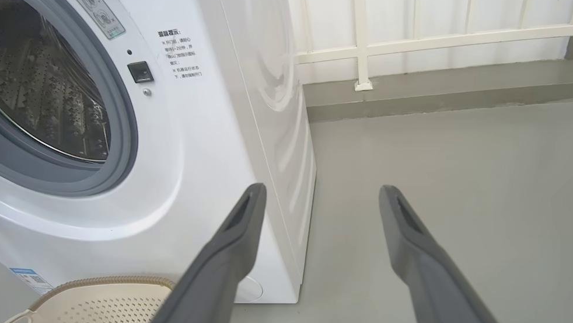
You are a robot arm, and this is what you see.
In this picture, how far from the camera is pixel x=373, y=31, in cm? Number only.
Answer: 94.6
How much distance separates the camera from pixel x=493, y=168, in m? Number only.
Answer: 0.678
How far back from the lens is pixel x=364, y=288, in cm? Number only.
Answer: 52.5
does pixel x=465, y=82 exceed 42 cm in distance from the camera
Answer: Yes.
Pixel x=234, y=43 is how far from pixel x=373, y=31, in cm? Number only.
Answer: 80.5
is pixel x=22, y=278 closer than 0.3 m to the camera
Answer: No.
